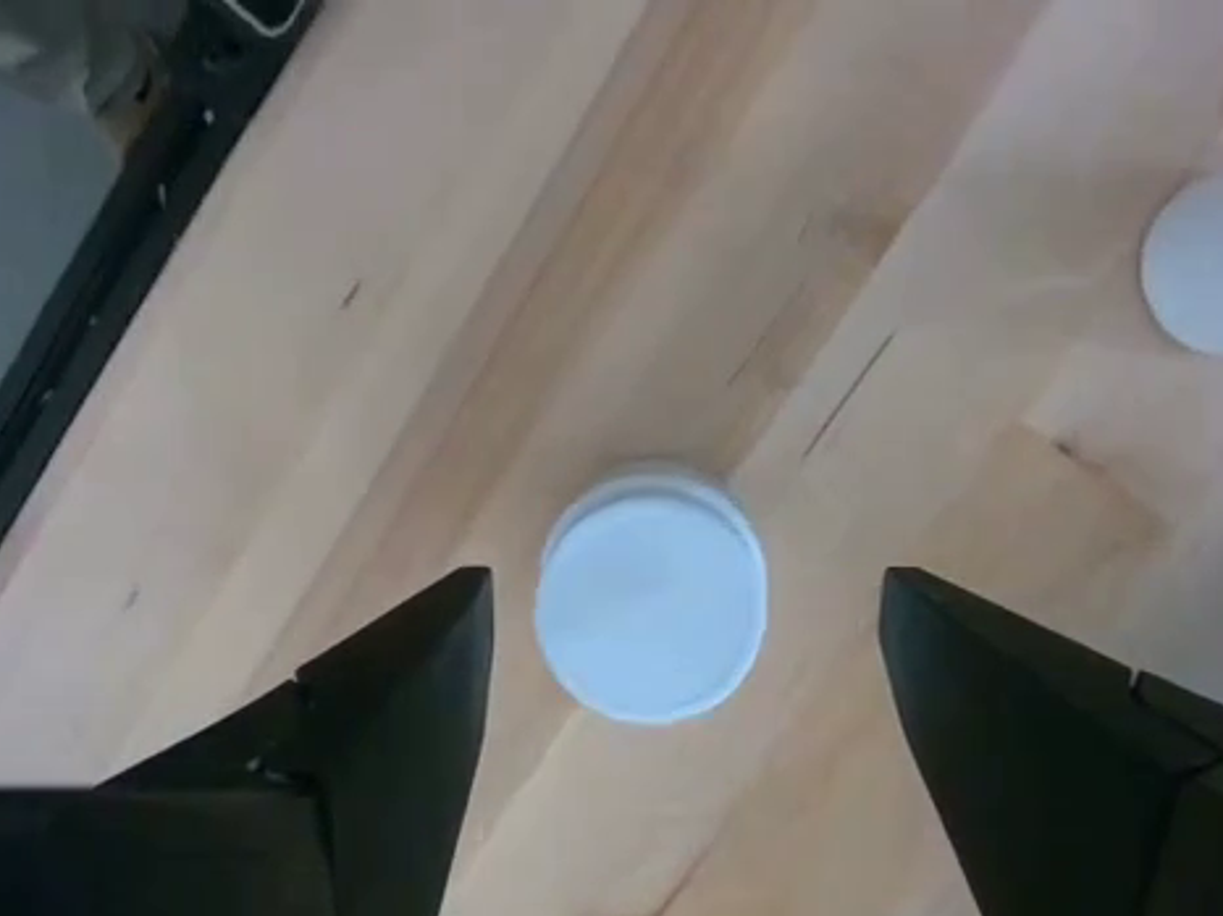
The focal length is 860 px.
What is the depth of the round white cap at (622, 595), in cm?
12.9
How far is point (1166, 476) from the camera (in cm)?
19.0
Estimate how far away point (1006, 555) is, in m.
0.194
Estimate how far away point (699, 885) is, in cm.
20.3
